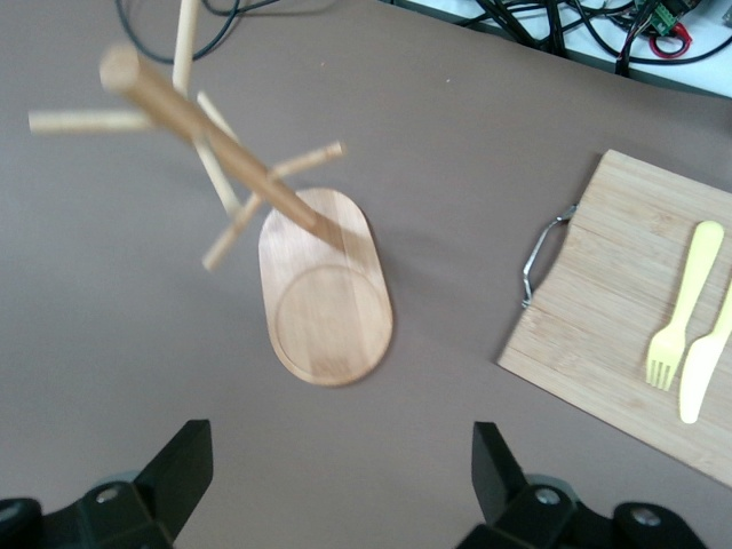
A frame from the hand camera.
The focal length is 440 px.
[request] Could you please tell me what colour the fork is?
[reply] The fork is pale yellow.
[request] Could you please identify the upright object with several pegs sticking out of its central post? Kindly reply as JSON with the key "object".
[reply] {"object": "wooden peg rack"}
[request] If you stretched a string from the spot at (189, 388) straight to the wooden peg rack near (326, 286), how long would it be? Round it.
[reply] Looks like 20 cm.
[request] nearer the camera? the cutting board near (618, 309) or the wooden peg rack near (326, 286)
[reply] I'd say the cutting board.
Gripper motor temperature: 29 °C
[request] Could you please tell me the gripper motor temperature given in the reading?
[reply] The gripper motor temperature is 29 °C.
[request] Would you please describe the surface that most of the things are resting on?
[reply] They are resting on a plain, smooth, grey-brown surface.
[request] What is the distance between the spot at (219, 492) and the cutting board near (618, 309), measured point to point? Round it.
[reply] About 45 cm.
